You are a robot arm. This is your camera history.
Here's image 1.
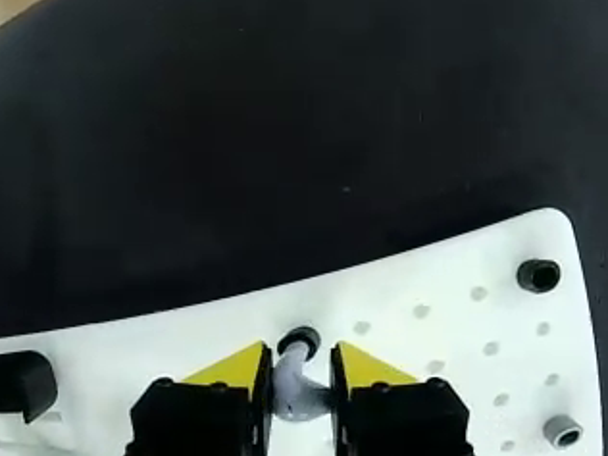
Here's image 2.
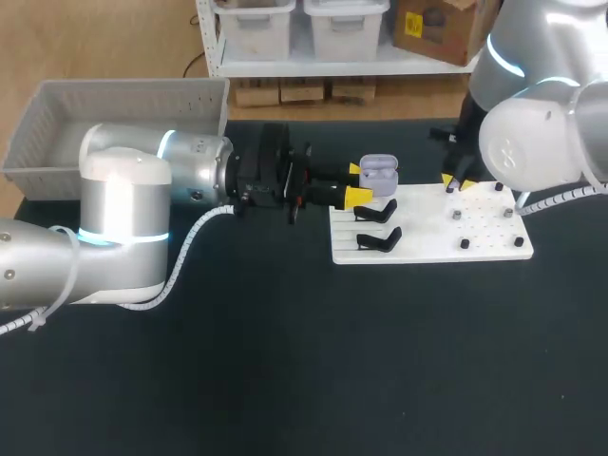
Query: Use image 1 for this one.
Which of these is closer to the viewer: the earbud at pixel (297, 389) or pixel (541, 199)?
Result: the earbud at pixel (297, 389)
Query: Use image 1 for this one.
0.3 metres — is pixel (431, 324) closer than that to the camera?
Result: yes
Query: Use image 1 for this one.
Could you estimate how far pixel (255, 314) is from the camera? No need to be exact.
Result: around 0.13 metres
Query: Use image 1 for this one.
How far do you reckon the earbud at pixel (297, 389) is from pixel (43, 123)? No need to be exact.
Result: around 0.17 metres
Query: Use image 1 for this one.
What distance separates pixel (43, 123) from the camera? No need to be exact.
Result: around 0.17 metres
